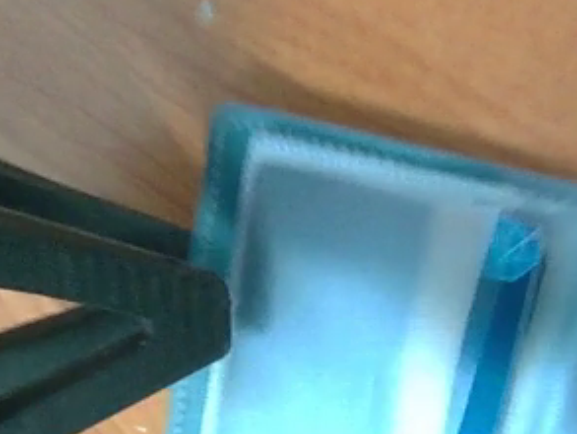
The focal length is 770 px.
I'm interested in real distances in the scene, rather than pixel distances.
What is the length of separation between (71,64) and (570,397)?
5.51 inches

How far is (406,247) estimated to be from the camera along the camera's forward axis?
12.8cm

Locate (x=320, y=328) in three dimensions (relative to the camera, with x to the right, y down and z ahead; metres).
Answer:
(0.006, 0.020, 0.139)

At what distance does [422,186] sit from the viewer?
12.5 cm

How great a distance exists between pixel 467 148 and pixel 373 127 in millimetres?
19

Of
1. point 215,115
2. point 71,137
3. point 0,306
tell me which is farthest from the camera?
point 0,306

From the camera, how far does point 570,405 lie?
112mm

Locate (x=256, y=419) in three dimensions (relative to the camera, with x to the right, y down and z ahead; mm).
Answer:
(-6, 40, 150)

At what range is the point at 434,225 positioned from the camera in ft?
0.41

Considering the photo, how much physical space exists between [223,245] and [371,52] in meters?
0.05

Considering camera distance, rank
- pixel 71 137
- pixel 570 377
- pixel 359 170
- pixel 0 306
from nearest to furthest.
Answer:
pixel 570 377 < pixel 359 170 < pixel 71 137 < pixel 0 306

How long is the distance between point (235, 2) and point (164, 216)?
49 mm

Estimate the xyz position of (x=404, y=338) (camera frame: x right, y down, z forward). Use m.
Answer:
(0.020, 0.021, 0.129)

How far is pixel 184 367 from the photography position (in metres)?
0.13

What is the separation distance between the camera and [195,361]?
134 millimetres

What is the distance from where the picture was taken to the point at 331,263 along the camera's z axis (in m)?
0.14

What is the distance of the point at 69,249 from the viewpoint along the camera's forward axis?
4.67 inches

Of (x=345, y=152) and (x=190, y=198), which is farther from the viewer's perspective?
(x=190, y=198)

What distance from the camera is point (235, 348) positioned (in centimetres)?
15.2

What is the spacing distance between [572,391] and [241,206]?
0.07m

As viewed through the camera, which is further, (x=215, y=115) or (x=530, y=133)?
(x=215, y=115)

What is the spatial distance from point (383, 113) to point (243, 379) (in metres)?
0.06

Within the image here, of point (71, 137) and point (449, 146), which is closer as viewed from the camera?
point (449, 146)
